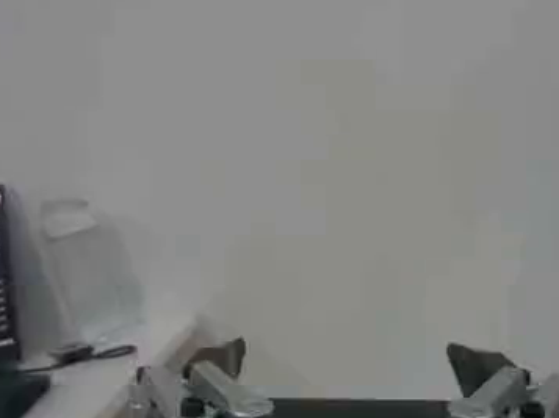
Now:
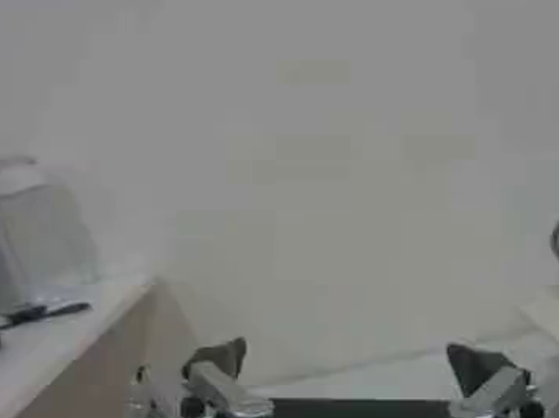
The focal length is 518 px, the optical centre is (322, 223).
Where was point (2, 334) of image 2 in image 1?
[51, 374]
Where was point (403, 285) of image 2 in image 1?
[447, 331]
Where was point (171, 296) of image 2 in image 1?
[213, 335]
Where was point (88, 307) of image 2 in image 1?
[134, 350]
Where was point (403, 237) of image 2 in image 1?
[447, 281]
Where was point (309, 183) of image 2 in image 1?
[352, 227]
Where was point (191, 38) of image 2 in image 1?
[239, 86]
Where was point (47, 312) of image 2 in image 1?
[95, 353]
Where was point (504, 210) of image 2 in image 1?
[552, 256]
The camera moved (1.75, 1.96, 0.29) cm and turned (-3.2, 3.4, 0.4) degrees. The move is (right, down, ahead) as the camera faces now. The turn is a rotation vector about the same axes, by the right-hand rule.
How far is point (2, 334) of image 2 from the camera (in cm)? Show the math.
Same point in image 1: (51, 374)
Lens distortion: small
Corrected for the turn = (51, 374) rotated by (3.2, -3.4, -0.4) degrees = (16, 350)
Disparity in y = 350 - 334 = 16 px
Pixels from centre = 350 - 223 = 127 px
Depth = (focal length · move down - pixels from centre · move ahead) / disparity = (518 · 1.96 - 127 · 0.29) / 16 = (1015.28 - 36.83) / 16 = 978.45 / 16 = 61.2 cm
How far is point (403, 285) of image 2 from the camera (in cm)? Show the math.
Same point in image 1: (447, 331)
Lens distortion: small
Corrected for the turn = (447, 331) rotated by (3.2, -3.4, -0.4) degrees = (414, 299)
Disparity in y = 299 - 285 = 14 px
Pixels from centre = 299 - 223 = 76 px
Depth = (focal length · move down - pixels from centre · move ahead) / disparity = (518 · 1.96 - 76 · 0.29) / 14 = (1015.28 - 22.04) / 14 = 993.24 / 14 = 70.9 cm
